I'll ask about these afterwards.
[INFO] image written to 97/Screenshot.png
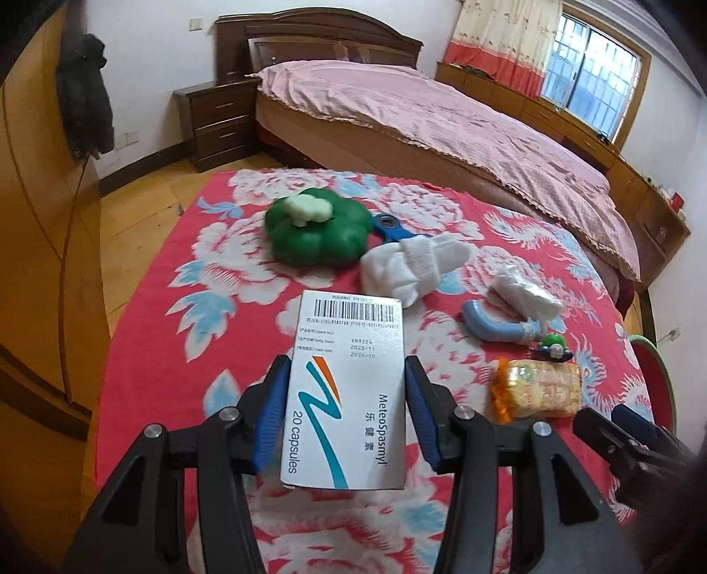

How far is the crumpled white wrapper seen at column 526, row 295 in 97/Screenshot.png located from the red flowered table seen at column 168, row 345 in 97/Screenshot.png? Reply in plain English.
The real-world distance between the crumpled white wrapper seen at column 526, row 295 in 97/Screenshot.png and the red flowered table seen at column 168, row 345 in 97/Screenshot.png is approximately 0.279 m.

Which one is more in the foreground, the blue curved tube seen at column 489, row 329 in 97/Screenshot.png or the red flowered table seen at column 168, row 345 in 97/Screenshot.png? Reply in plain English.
Looking at the blue curved tube seen at column 489, row 329 in 97/Screenshot.png and the red flowered table seen at column 168, row 345 in 97/Screenshot.png, the camera sits closer to the red flowered table.

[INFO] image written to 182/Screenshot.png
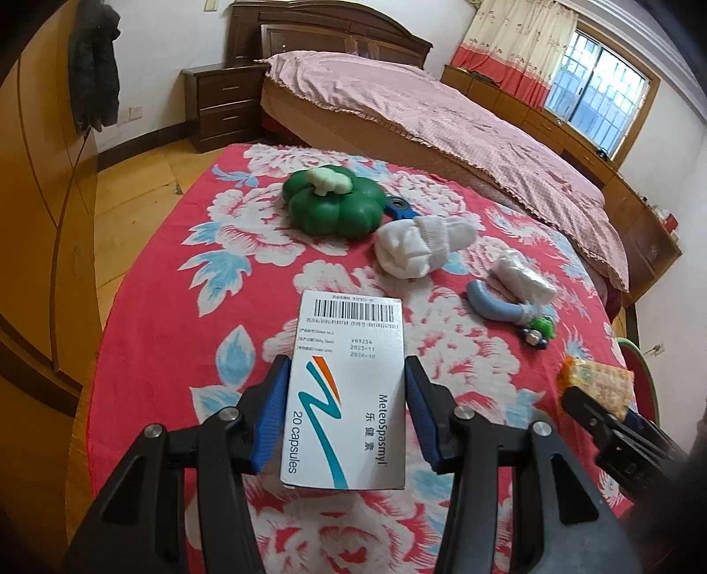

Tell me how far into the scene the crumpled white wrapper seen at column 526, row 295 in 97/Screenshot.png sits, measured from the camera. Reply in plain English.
The camera sees the crumpled white wrapper seen at column 526, row 295 in 97/Screenshot.png at a depth of 0.195 m.

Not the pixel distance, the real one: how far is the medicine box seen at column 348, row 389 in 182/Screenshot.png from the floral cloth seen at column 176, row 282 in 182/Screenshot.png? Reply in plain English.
The segment joining the medicine box seen at column 348, row 389 in 182/Screenshot.png and the floral cloth seen at column 176, row 282 in 182/Screenshot.png has a length of 0.142 m.

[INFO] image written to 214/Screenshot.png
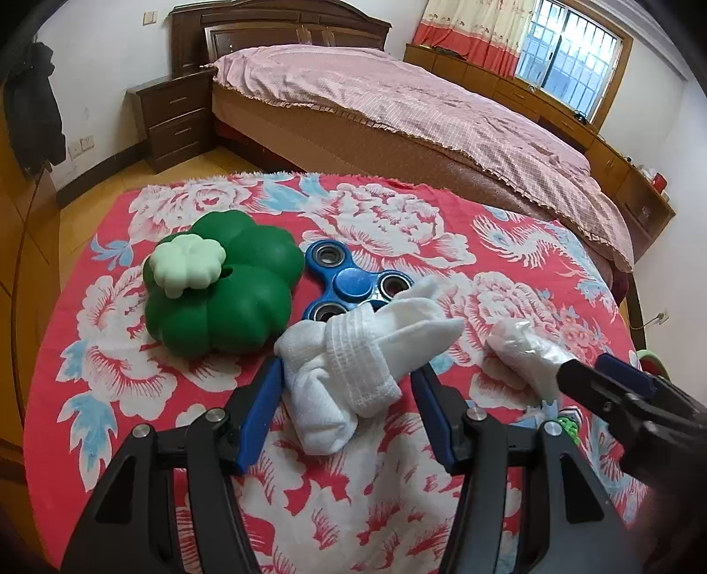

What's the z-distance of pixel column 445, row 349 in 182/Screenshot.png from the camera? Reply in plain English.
The range from the camera to pixel column 445, row 349 in 182/Screenshot.png is 0.179 m.

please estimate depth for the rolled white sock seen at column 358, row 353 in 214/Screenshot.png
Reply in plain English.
Seen from the camera, the rolled white sock seen at column 358, row 353 in 214/Screenshot.png lies at a depth of 0.100 m.

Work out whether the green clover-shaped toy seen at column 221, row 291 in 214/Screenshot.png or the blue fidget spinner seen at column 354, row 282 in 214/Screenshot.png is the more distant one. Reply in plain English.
Comparing how far the green clover-shaped toy seen at column 221, row 291 in 214/Screenshot.png and the blue fidget spinner seen at column 354, row 282 in 214/Screenshot.png are from the camera, the farther is the blue fidget spinner.

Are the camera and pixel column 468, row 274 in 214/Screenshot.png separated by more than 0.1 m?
Yes

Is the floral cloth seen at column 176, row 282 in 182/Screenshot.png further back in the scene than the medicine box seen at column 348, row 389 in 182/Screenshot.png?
Yes

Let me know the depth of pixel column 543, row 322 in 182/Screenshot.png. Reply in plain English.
Seen from the camera, pixel column 543, row 322 in 182/Screenshot.png lies at a depth of 0.189 m.

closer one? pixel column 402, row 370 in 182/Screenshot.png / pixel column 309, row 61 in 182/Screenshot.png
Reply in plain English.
In the depth comparison of pixel column 402, row 370 in 182/Screenshot.png and pixel column 309, row 61 in 182/Screenshot.png, the closer one is pixel column 402, row 370 in 182/Screenshot.png.

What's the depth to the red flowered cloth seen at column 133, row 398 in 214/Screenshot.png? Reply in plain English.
The range from the camera to the red flowered cloth seen at column 133, row 398 in 214/Screenshot.png is 0.099 m.

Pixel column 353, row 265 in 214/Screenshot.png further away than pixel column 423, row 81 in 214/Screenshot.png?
No

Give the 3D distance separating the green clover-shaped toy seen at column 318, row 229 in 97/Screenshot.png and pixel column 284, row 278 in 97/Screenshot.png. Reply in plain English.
The 3D distance between the green clover-shaped toy seen at column 318, row 229 in 97/Screenshot.png and pixel column 284, row 278 in 97/Screenshot.png comes to 0.046 m.

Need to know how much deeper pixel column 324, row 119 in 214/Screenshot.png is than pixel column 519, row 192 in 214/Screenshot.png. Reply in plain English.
Relative to pixel column 519, row 192 in 214/Screenshot.png, pixel column 324, row 119 in 214/Screenshot.png is further back by 0.206 m.

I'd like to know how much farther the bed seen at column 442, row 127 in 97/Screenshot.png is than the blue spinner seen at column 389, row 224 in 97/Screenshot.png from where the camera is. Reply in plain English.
Behind the blue spinner seen at column 389, row 224 in 97/Screenshot.png, at a greater camera distance, sits the bed seen at column 442, row 127 in 97/Screenshot.png, by 0.526 m.

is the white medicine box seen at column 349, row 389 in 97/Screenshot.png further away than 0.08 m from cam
Yes

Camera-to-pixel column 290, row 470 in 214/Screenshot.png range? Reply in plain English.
From where the picture was taken, pixel column 290, row 470 in 214/Screenshot.png is about 0.099 m away.

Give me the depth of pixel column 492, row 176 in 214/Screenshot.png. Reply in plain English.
The distance between the lens and pixel column 492, row 176 in 214/Screenshot.png is 0.576 m.

